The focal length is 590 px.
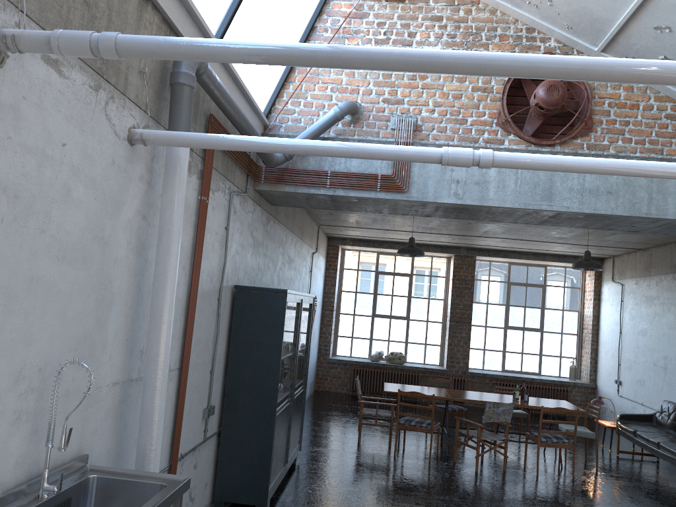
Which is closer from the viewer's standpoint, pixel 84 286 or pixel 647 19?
pixel 84 286

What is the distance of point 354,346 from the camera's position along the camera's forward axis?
51.0 ft

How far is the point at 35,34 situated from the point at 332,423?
373 inches

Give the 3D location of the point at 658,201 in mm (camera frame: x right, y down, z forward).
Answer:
(3488, -571, 6370)

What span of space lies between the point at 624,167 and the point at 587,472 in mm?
7060

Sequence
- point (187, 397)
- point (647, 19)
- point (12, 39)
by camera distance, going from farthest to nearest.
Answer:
point (647, 19) > point (187, 397) > point (12, 39)

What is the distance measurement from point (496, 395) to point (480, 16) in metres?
6.08

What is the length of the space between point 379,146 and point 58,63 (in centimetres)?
172

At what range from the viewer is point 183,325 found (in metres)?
4.78

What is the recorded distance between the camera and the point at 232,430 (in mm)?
5989

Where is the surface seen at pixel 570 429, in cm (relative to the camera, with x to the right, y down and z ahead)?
(367, 278, 924)

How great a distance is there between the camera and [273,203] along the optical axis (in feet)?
25.1

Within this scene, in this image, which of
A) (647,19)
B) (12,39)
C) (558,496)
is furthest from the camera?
(558,496)

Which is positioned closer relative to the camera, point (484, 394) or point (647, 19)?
point (647, 19)

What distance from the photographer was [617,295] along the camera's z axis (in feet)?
43.6

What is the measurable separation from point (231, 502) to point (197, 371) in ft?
6.11

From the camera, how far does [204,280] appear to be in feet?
17.2

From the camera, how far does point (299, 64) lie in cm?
221

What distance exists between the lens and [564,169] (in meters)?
3.34

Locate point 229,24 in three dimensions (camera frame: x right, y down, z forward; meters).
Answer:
(-0.92, -1.94, 4.96)

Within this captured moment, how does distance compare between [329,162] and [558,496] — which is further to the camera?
[558,496]

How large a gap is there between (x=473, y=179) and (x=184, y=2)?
3682 mm

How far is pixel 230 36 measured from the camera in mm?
5217
